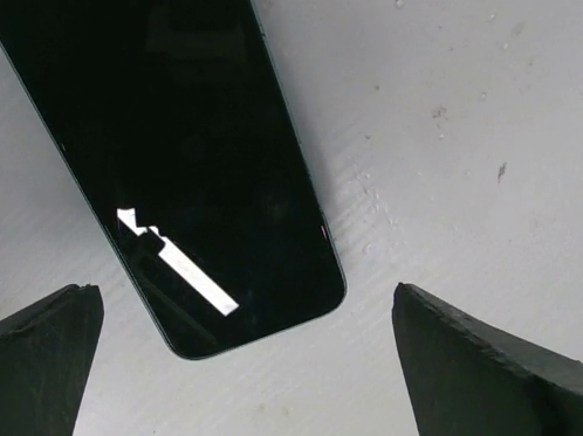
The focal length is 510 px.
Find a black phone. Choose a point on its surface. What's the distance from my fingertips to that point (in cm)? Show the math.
Where the fingertips would meet: pixel (243, 293), depth ≈ 14.9 cm
Black phone: pixel (123, 21), depth ≈ 14.3 cm
Forward = object depth - fingertip depth = 14.3 - 14.9 = -0.6 cm
Right of the fingertips ≈ -3.4 cm
Down from the fingertips ≈ -7.7 cm
Total distance = √(forward² + right² + down²) = √((-0.6)² + (-3.4)² + (-7.7)²) = 8.4 cm
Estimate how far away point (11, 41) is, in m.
0.141
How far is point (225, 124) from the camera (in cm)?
15.8
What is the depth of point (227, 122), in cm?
15.8
